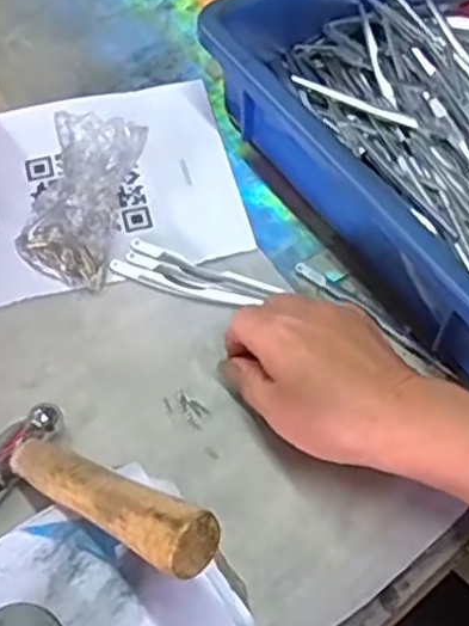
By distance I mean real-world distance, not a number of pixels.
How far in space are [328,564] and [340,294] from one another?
149 millimetres

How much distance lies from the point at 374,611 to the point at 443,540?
48mm

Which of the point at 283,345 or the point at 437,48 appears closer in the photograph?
the point at 283,345

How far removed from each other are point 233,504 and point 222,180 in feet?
0.654

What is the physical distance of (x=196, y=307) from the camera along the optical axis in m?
0.445

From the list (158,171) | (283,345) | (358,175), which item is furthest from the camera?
(158,171)

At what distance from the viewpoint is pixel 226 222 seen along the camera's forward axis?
1.550 ft

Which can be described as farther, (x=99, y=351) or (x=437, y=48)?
(x=437, y=48)

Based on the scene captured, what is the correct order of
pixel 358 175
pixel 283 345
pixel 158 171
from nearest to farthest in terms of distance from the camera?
pixel 283 345 → pixel 358 175 → pixel 158 171

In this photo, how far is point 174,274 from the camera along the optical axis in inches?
17.85

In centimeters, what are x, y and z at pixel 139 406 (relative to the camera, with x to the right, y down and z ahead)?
(-5.0, 4.8, 41.3)

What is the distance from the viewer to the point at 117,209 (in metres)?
0.472

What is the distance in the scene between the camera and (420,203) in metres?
0.437

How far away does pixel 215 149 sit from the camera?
1.631 feet

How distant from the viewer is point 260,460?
402mm

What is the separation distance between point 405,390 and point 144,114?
267mm

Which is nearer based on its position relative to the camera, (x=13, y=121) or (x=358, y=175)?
(x=358, y=175)

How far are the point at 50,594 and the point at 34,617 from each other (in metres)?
0.021

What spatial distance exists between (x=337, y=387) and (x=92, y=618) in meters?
0.139

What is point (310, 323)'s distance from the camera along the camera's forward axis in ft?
1.201

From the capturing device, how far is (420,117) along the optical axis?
0.479 metres

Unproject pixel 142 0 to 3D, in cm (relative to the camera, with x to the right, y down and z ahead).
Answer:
(-6.8, -23.0, 57.6)

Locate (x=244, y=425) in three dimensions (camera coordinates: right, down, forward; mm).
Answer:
(5, 58, 410)
